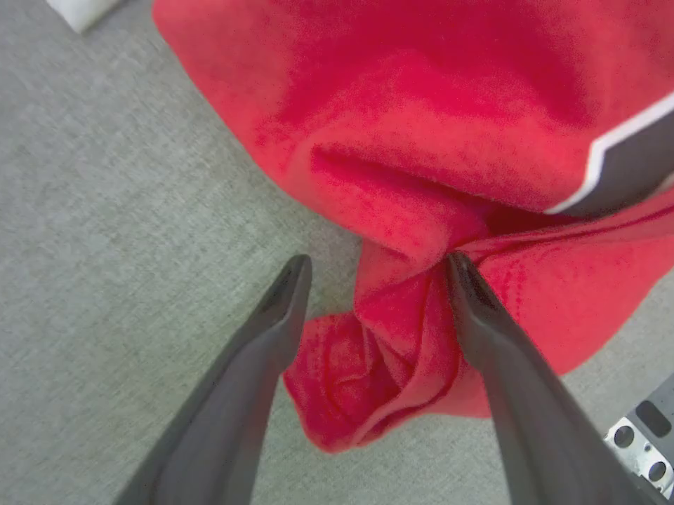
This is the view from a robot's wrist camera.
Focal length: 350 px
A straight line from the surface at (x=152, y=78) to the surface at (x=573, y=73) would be 11.5 cm long.
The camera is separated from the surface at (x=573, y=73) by 7.4 cm.
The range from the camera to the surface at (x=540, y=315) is 10.6 cm.
